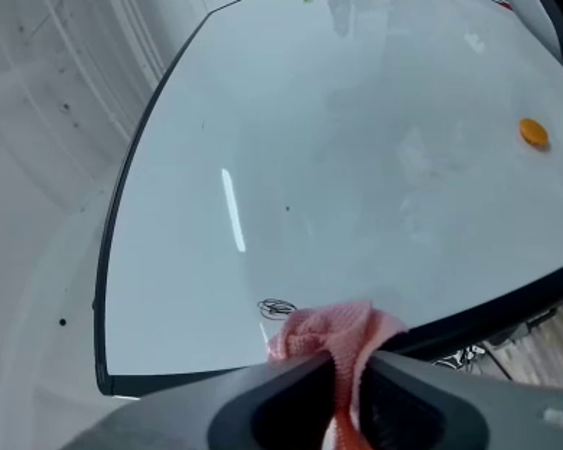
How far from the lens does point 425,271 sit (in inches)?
4.27

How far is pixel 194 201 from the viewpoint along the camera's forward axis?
0.669 ft

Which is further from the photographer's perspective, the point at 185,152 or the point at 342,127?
the point at 185,152

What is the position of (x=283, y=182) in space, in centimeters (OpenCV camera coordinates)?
(0.1, -3.4, 17.5)

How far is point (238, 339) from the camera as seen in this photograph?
134mm

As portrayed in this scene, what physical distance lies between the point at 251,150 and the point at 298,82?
11.1 centimetres

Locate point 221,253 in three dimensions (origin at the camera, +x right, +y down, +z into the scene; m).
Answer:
(-0.046, 0.021, 0.168)

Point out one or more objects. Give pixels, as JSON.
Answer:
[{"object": "cloth", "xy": [329, 335]}]

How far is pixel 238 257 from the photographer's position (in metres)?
0.160

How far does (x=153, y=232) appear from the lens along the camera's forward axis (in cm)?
20.8

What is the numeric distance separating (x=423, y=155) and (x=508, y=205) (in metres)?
0.075

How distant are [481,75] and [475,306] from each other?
262 mm

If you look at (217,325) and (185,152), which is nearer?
(217,325)

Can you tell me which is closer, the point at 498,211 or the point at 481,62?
the point at 498,211

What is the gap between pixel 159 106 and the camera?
34.5 centimetres

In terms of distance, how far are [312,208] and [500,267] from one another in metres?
0.133

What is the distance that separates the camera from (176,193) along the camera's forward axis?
21.8 centimetres

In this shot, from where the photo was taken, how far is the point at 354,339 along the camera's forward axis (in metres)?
0.098
